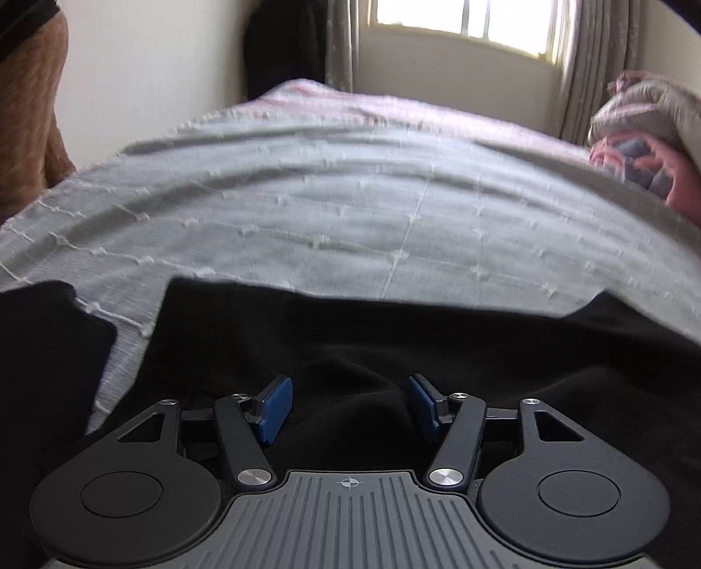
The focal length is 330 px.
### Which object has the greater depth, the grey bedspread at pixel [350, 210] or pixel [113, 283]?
the grey bedspread at pixel [350, 210]

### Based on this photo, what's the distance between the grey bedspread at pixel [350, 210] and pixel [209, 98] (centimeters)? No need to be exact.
167 centimeters

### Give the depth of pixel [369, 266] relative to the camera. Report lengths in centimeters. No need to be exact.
27 centimeters

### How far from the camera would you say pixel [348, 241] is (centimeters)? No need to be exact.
29 centimeters

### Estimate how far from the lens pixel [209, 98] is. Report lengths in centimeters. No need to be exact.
140 centimeters

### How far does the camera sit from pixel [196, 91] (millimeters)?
1299 millimeters

